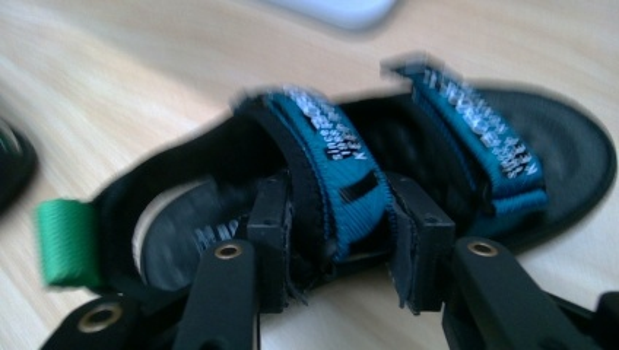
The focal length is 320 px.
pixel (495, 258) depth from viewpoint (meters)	0.06
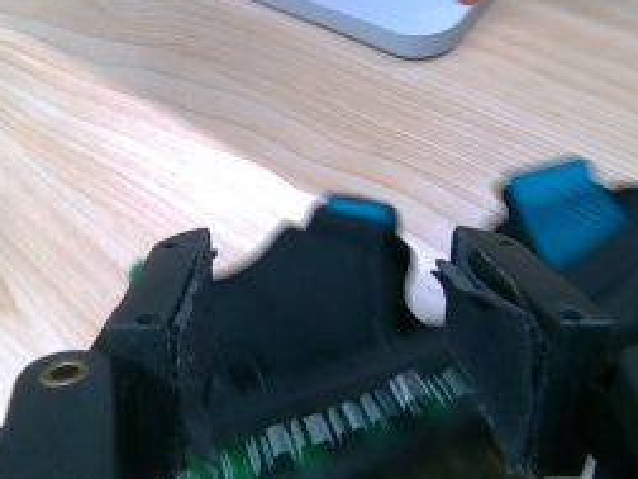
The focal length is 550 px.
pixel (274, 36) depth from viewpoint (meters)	0.27
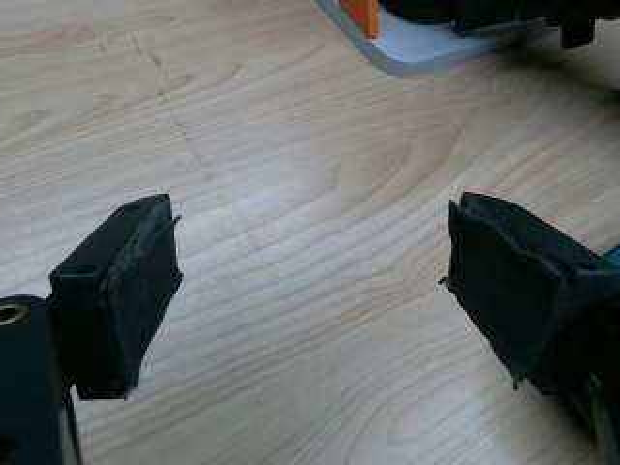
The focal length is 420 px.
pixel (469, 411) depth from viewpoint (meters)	0.18
